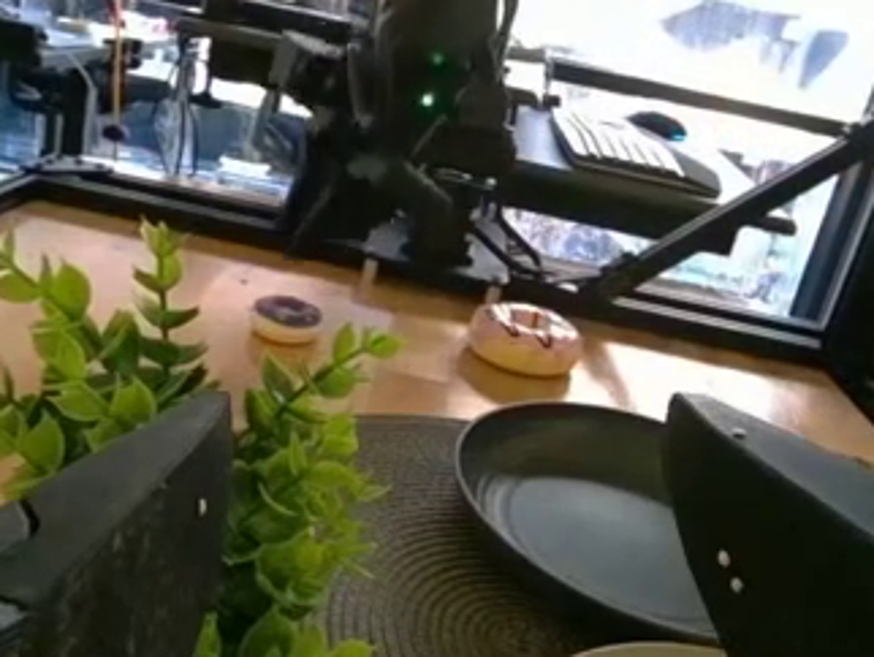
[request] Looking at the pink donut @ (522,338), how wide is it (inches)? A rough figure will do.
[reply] Around 3 in, I'd say.
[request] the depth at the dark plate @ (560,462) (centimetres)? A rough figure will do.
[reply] About 49 cm from the camera.
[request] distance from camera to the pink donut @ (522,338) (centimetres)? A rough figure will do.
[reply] It's 62 cm away.
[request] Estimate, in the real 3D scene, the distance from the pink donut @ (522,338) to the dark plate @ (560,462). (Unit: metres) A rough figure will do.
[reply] Best guess: 0.14 m.
